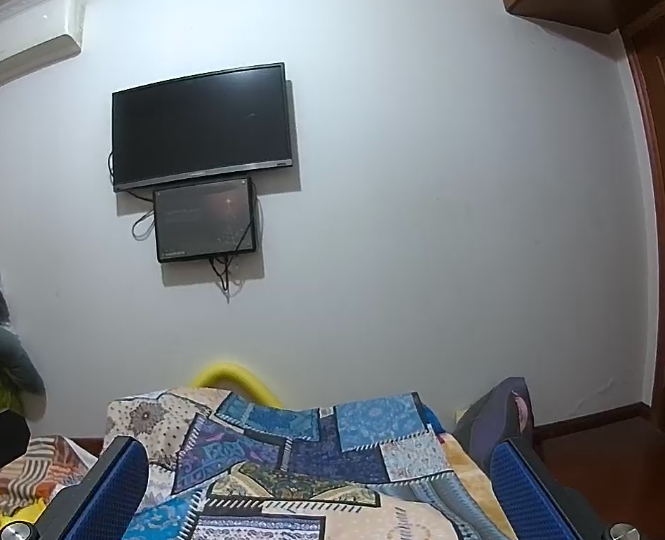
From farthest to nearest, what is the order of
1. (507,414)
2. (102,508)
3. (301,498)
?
(507,414) → (301,498) → (102,508)

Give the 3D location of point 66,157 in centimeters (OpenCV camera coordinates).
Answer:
(-115.4, -53.3, 161.0)

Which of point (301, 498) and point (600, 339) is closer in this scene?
point (301, 498)

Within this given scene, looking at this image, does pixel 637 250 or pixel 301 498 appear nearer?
pixel 301 498

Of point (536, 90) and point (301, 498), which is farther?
point (536, 90)

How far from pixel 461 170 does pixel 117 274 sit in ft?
4.825

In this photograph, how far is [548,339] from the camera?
1744 millimetres

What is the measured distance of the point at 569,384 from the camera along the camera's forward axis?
1760 millimetres

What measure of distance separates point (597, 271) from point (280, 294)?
143.5 cm

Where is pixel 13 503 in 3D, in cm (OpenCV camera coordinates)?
(-82.6, 57.6, 77.0)

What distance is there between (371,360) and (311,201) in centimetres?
66.5

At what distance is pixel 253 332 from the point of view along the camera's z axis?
1.669 metres

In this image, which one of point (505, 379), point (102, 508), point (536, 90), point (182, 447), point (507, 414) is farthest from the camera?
point (536, 90)

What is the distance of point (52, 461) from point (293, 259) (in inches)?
44.03

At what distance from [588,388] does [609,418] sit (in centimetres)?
24.6

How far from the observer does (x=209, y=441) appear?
0.785 metres

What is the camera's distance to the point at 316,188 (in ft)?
5.480

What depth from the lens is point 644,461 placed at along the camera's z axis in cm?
139.1

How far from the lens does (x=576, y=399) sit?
1.767 m

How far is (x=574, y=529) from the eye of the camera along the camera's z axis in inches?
2.54

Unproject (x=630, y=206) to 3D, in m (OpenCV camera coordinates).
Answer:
(1.463, -0.359, 1.756)

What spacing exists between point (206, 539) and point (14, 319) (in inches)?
68.81

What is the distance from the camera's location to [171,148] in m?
1.563
